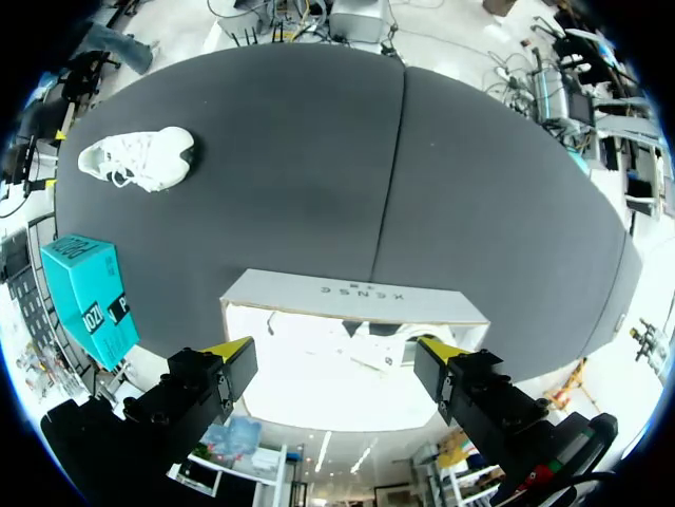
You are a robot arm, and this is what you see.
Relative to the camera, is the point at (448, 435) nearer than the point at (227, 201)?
no

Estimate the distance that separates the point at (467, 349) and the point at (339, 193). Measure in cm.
roughly 31.0 centimeters

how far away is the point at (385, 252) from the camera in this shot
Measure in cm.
roughly 33.5 centimeters

